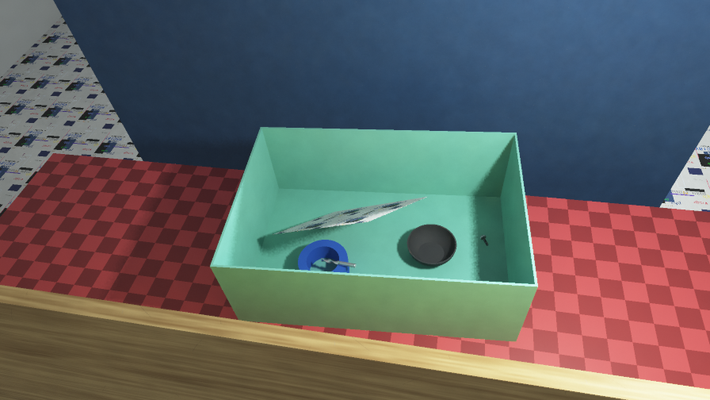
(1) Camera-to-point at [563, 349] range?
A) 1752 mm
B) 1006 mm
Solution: B
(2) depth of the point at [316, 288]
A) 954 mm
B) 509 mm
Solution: A
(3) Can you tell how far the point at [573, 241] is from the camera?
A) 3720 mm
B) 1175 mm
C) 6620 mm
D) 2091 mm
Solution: B
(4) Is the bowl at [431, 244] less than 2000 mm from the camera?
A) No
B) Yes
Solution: B
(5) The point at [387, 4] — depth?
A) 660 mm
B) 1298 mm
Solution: B
